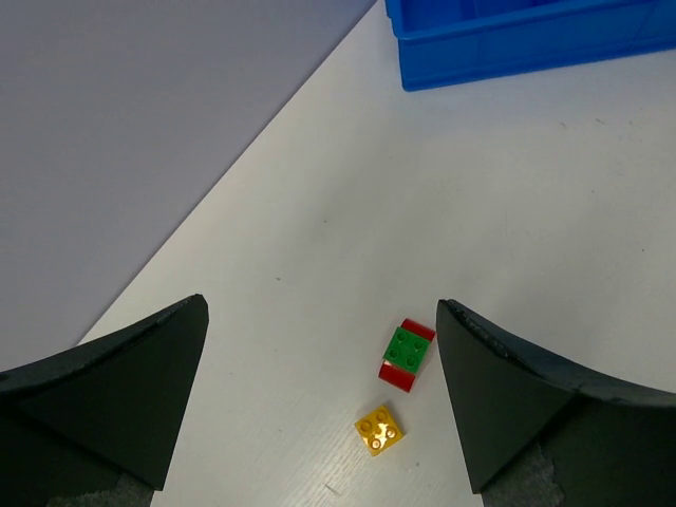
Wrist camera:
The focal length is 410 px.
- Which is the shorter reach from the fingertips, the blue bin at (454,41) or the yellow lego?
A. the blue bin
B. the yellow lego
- B.
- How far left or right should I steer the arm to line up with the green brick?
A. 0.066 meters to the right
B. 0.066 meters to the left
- A.
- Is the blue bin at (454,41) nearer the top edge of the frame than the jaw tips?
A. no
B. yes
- B.
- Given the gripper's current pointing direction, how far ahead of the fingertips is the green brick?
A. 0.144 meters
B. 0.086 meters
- B.
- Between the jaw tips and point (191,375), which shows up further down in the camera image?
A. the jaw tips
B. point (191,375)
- B.
